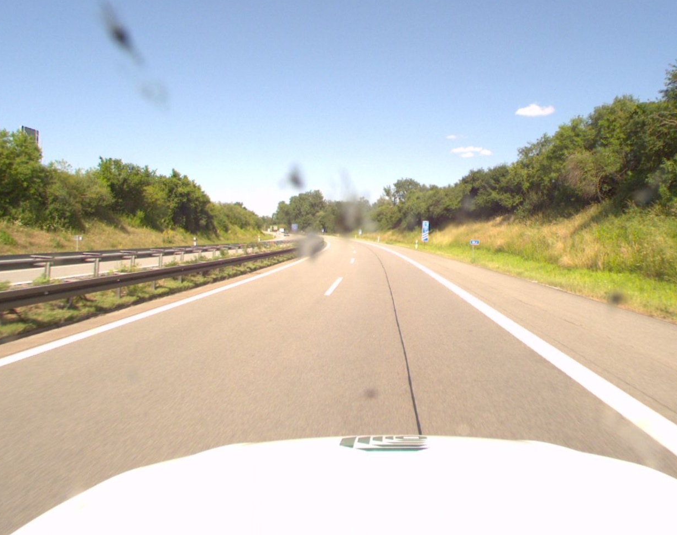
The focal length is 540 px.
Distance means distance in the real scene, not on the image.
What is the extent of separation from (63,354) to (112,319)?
11.3 ft

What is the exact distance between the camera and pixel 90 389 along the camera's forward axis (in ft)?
19.5

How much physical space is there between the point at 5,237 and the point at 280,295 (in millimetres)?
28365

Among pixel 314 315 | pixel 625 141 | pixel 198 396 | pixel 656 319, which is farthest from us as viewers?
pixel 625 141

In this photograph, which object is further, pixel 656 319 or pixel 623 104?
pixel 623 104

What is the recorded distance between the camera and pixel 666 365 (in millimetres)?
5874

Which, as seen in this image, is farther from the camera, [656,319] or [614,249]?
[614,249]

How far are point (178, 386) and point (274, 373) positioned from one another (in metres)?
1.07

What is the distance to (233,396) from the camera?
5.37 metres

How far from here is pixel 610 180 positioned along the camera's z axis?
2985 cm

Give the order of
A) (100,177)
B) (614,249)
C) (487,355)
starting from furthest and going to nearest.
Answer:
(100,177) > (614,249) > (487,355)

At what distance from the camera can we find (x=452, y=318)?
32.5ft

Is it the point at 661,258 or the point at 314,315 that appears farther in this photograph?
the point at 661,258

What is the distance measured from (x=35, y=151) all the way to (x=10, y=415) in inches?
1723

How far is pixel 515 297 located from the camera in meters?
12.6

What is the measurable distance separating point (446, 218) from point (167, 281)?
61.5 m

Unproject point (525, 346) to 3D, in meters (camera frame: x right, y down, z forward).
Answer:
(2.54, 1.04, 7.13)

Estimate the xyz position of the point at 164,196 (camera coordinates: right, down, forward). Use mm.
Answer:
(-20595, -8508, 65687)

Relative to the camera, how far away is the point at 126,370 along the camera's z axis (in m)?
6.69

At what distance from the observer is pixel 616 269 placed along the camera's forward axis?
19.4 metres

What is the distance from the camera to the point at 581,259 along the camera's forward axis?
75.5 ft

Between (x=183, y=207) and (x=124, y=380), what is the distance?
72.8 metres

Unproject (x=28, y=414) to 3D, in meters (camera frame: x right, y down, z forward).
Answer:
(-2.77, 1.29, 5.17)
